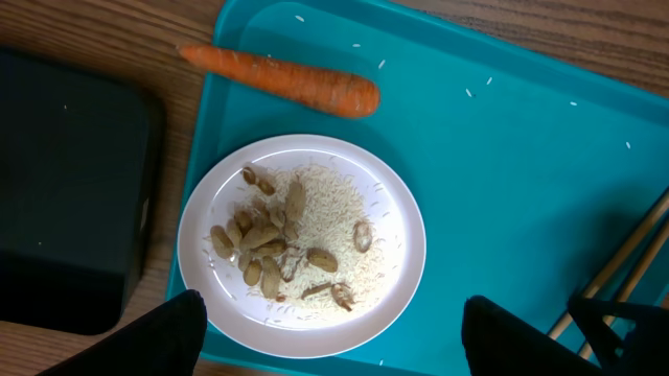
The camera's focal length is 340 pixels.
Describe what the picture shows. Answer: A white plate of rice grains and brown, peanut-like pieces sits on a teal tray with a carrot above it, thin wooden sticks at the right and a black object on the wooden table at the left.
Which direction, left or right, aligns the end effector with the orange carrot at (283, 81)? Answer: left
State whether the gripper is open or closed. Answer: The gripper is open.
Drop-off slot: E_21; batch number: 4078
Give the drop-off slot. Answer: The drop-off slot is E_21.
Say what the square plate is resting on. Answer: The plate is round; it's on a teal tray.
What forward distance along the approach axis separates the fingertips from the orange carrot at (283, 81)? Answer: about 15.1 cm
